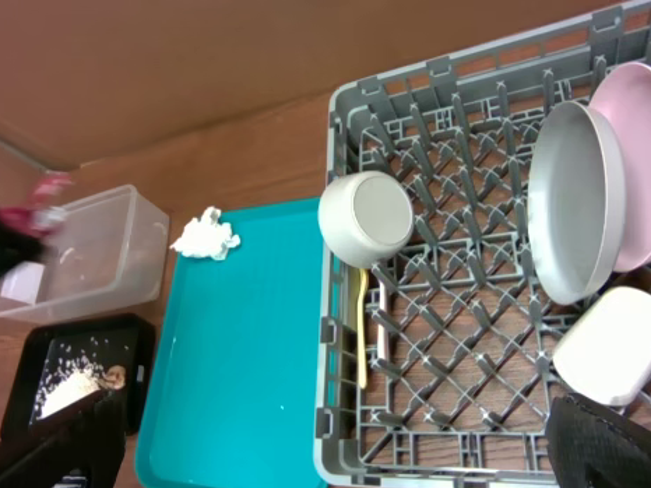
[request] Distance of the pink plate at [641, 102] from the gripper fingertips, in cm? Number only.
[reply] 42.9
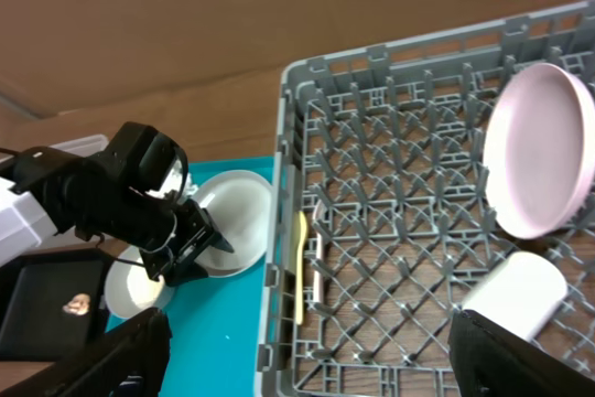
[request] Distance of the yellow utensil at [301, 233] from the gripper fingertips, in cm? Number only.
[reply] 42.1
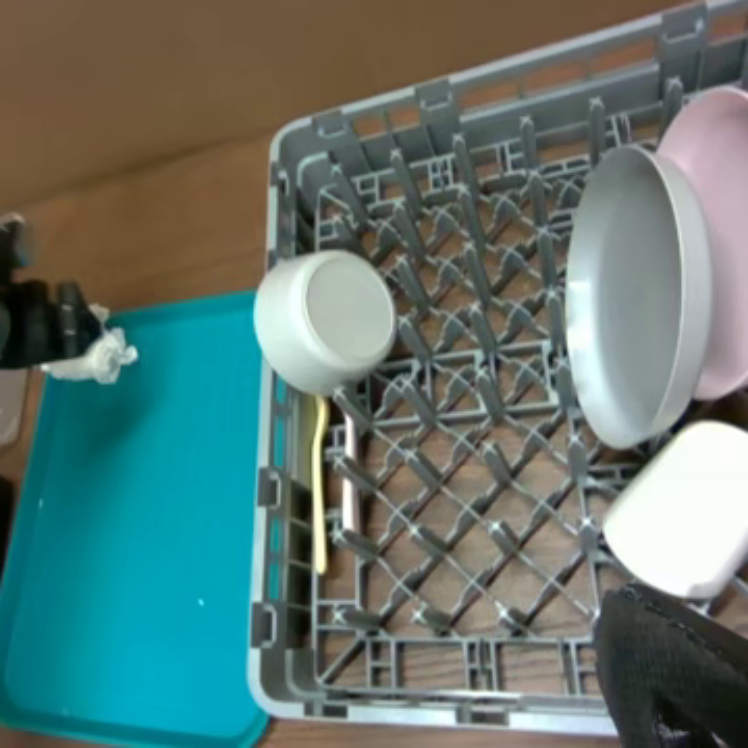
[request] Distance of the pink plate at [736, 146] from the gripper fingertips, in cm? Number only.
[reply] 43.2
